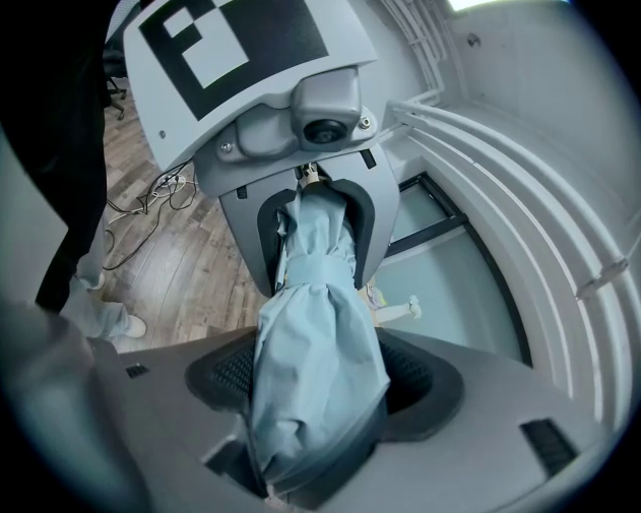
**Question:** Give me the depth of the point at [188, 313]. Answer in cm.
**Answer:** Approximately 71.0 centimeters.

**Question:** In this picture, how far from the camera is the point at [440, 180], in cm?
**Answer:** Approximately 139.7 centimeters.

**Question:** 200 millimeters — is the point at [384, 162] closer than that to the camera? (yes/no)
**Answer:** Yes.

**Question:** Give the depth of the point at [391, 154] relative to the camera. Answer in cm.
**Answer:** Approximately 185.2 centimeters.

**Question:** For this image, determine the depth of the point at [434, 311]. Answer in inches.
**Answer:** Approximately 44.6 inches.

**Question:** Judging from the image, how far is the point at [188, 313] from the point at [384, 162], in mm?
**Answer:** Approximately 1096 millimeters.

